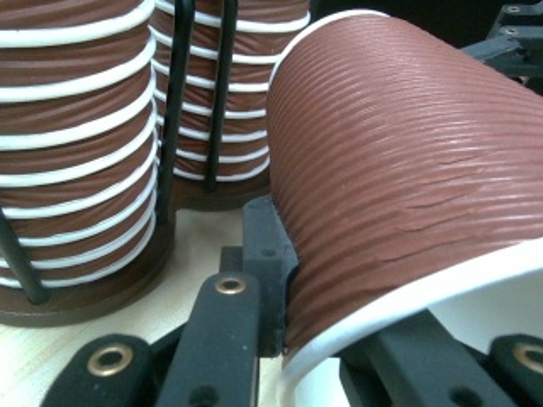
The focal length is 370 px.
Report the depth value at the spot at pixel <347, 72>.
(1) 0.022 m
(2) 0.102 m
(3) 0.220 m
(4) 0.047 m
2

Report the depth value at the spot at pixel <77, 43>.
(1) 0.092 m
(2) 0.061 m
1

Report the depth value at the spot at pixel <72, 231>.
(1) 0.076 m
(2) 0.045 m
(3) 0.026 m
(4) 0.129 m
4

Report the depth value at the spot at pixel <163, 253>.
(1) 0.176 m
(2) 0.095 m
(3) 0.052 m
1

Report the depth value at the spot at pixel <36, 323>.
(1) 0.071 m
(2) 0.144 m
2

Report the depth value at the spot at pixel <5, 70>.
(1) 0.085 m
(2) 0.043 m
1

